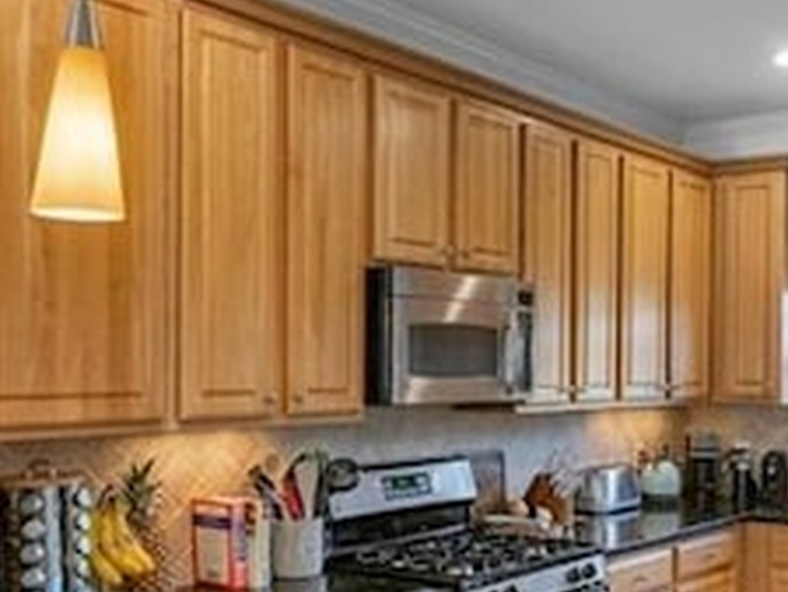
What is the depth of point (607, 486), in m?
4.957
